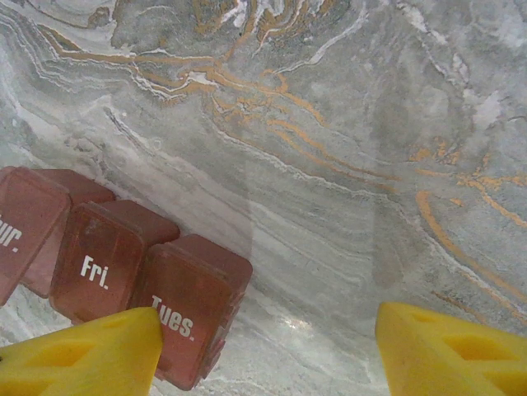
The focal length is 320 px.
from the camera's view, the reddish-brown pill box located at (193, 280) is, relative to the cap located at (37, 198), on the right.
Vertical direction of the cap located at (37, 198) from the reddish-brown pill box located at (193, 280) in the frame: up
